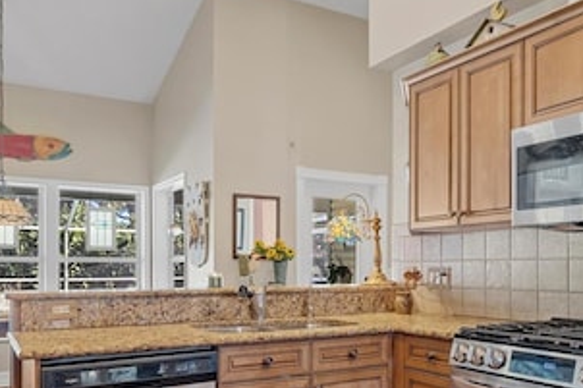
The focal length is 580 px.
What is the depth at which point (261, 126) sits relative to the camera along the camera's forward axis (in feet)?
18.1

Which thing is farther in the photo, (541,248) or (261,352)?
(541,248)

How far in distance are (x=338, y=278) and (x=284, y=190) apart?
3.25 feet

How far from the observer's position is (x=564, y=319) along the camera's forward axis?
2.65 meters

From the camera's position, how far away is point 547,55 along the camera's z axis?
99.9 inches

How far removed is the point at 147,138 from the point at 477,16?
4.54 metres

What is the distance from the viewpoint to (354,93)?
20.1 ft

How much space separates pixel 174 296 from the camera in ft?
9.22

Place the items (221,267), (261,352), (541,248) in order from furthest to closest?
(221,267) → (541,248) → (261,352)

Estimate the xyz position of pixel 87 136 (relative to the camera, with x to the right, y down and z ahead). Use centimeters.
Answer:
(-225, -61, 650)

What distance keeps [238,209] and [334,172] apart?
1.14 meters

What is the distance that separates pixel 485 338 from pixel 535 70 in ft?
3.90

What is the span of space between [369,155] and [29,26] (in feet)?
11.4

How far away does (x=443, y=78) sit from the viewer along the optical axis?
3038 millimetres

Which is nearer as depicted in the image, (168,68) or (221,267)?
(221,267)

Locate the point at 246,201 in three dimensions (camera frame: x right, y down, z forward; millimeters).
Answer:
(-418, 91, 5329)

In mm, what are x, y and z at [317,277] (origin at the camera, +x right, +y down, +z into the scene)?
(266, 870, 5889)

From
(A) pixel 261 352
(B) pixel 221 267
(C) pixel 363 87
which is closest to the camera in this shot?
(A) pixel 261 352

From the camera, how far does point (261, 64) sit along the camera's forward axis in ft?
18.3

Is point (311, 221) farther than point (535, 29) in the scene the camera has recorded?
Yes

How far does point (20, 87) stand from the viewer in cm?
617

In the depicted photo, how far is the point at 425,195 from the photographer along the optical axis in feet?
10.2

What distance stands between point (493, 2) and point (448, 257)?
1.34 meters
